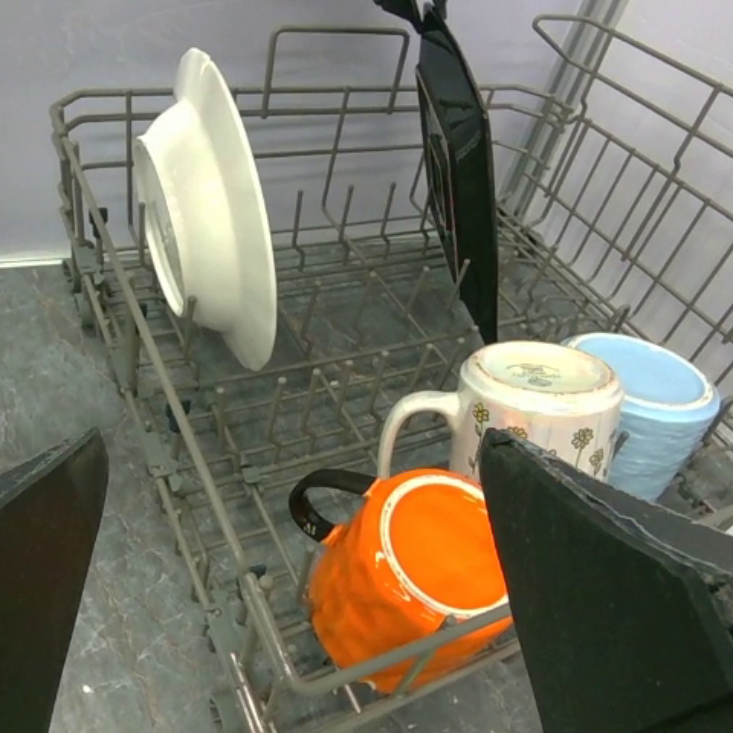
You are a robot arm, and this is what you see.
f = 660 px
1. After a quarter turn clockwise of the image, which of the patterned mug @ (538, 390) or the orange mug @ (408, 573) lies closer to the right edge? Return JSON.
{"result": "the patterned mug"}
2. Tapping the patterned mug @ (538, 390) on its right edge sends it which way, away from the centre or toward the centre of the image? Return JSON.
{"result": "toward the centre"}
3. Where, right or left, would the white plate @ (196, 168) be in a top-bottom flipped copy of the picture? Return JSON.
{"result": "left"}
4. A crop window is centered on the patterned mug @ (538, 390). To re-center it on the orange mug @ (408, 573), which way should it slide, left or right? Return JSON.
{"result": "left"}
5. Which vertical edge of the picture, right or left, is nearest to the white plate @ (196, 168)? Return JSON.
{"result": "left"}
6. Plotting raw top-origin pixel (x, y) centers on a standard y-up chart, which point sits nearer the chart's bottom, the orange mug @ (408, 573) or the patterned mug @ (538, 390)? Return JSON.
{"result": "the patterned mug"}
